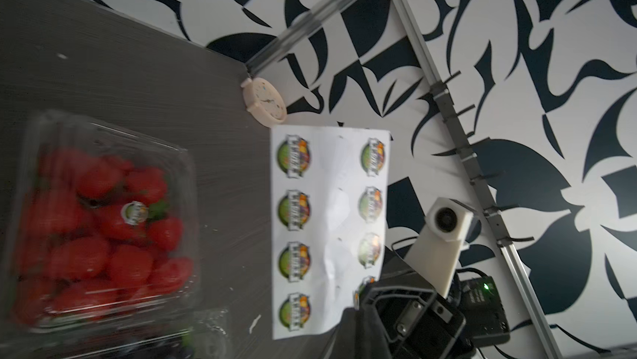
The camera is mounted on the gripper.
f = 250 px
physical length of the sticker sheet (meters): 0.117
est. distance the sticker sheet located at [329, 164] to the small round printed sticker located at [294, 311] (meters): 0.084
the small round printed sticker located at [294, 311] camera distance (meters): 0.148
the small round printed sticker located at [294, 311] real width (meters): 0.018
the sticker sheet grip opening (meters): 0.073
